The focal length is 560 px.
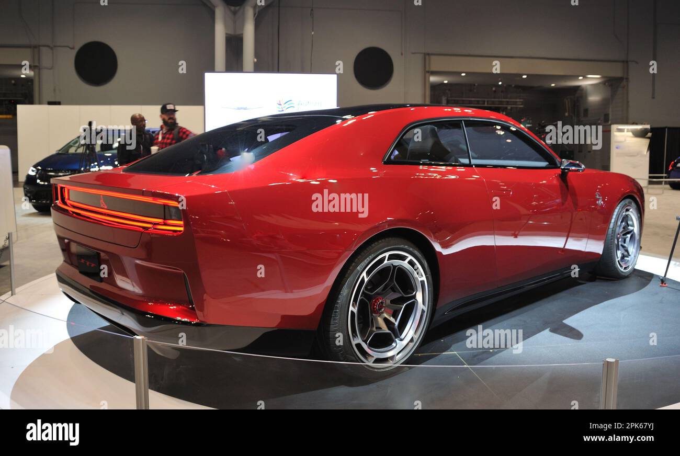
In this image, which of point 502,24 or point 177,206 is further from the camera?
point 502,24

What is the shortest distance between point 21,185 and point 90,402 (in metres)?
12.9

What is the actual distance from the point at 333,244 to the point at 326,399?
0.56 meters

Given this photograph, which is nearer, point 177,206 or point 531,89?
point 177,206

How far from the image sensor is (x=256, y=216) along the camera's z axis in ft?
6.15

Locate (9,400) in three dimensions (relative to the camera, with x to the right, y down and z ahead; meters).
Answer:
(-1.10, 0.58, 1.87)

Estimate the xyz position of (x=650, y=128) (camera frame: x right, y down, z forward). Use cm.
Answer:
(808, -259, 1454)

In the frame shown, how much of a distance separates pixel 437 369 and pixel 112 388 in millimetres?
1022

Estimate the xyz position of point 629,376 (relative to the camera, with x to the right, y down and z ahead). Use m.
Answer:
(0.87, 0.45, 1.68)

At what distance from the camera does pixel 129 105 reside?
12516 mm

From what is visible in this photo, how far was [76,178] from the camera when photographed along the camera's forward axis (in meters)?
2.36

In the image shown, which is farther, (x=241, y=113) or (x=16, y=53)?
(x=16, y=53)

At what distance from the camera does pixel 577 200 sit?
3.22m

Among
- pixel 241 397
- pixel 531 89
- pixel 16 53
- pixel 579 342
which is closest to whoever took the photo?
pixel 241 397

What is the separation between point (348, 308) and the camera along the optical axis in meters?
2.11

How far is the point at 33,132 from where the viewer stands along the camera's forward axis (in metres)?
12.3

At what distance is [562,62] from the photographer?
1459cm

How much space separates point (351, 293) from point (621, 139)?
41.7 feet

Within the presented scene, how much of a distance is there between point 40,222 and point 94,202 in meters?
5.92

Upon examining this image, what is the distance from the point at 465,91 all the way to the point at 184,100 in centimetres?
883

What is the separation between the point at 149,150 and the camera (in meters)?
6.15

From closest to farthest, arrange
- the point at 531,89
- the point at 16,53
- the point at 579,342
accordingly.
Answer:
the point at 579,342, the point at 16,53, the point at 531,89

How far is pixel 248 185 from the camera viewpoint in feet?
6.23
